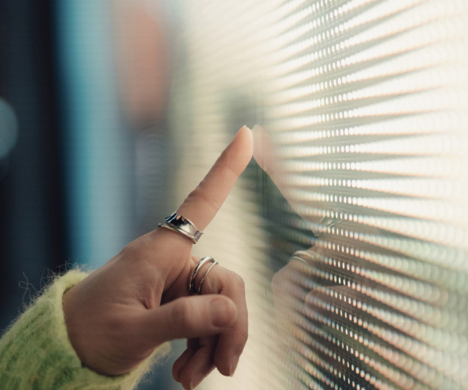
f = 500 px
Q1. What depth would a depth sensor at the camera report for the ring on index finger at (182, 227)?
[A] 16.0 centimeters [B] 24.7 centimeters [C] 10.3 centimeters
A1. B

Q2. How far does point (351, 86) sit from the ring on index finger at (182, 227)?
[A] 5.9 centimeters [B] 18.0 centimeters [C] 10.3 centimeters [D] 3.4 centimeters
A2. C

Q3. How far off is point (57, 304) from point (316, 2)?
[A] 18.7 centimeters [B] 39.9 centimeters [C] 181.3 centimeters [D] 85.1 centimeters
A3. A

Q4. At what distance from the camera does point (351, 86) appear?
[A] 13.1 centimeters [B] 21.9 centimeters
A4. B

